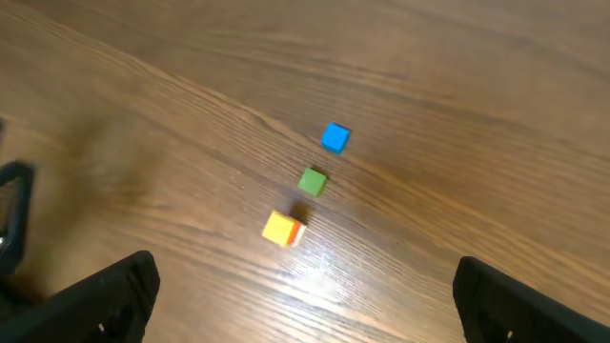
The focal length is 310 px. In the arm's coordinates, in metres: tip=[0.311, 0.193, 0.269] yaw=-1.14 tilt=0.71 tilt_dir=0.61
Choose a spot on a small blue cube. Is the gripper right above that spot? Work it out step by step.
Small blue cube: pixel (335, 137)
Going straight down, the gripper lands at: (340, 248)
Offset right in the image ≈ -0.005 m
Offset up in the image ≈ 0.129 m
Image right, in the arm's axes = (cos(yaw), sin(yaw)) = (cos(-1.14), sin(-1.14)) = (0.418, -0.909)
Image up, in the arm's axes = (-sin(yaw), cos(yaw)) = (0.909, 0.418)
Move = offset right · image right + offset up · image up = -0.005 · (0.418, -0.909) + 0.129 · (0.909, 0.418) = (0.115, 0.058) m
Goal = tip + move = (0.311, 0.193) + (0.115, 0.058) = (0.426, 0.251) m
Length of the move = √(0.115² + 0.058²) = 0.129 m
Lined up (within 0.02 m)? 0.129 ≥ 0.02, so no
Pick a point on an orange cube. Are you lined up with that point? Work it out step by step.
Orange cube: pixel (284, 230)
Going straight down, the gripper lands at: (340, 248)
Offset right in the image ≈ -0.054 m
Offset up in the image ≈ 0.018 m
Image right, in the arm's axes = (cos(yaw), sin(yaw)) = (cos(-1.14), sin(-1.14)) = (0.418, -0.909)
Image up, in the arm's axes = (-sin(yaw), cos(yaw)) = (0.909, 0.418)
Move = offset right · image right + offset up · image up = -0.054 · (0.418, -0.909) + 0.018 · (0.909, 0.418) = (-0.006, 0.057) m
Goal = tip + move = (0.311, 0.193) + (-0.006, 0.057) = (0.305, 0.250) m
Length of the move = √((-0.006)² + 0.057²) = 0.057 m
Lined up (within 0.02 m)? 0.057 ≥ 0.02, so no
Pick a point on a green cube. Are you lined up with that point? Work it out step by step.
Green cube: pixel (312, 182)
Going straight down, the gripper lands at: (340, 248)
Offset right in the image ≈ -0.032 m
Offset up in the image ≈ 0.075 m
Image right, in the arm's axes = (cos(yaw), sin(yaw)) = (cos(-1.14), sin(-1.14)) = (0.418, -0.909)
Image up, in the arm's axes = (-sin(yaw), cos(yaw)) = (0.909, 0.418)
Move = offset right · image right + offset up · image up = -0.032 · (0.418, -0.909) + 0.075 · (0.909, 0.418) = (0.055, 0.060) m
Goal = tip + move = (0.311, 0.193) + (0.055, 0.060) = (0.366, 0.253) m
Length of the move = √(0.055² + 0.060²) = 0.081 m
Lined up (within 0.02 m)? 0.081 ≥ 0.02, so no
